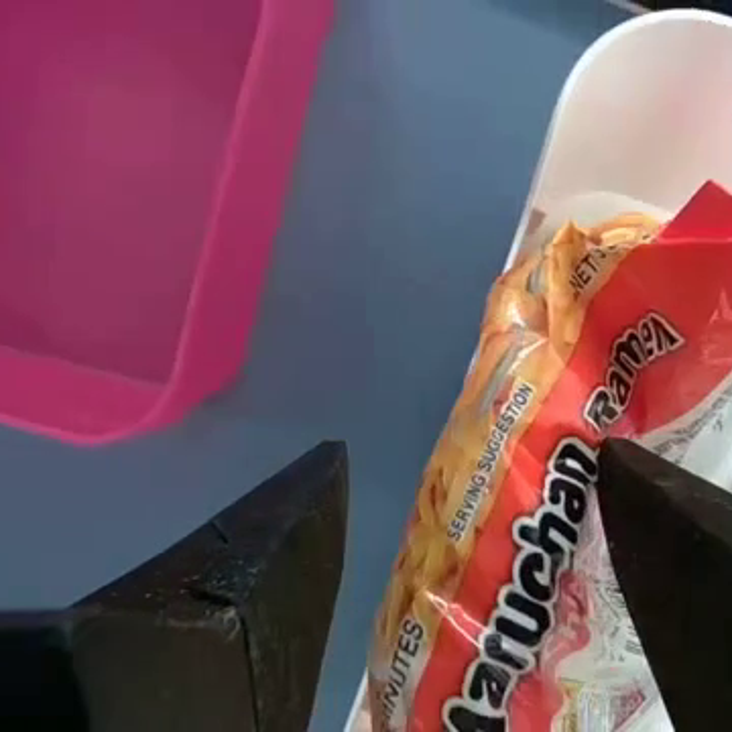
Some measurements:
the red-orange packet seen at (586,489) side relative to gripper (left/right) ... right
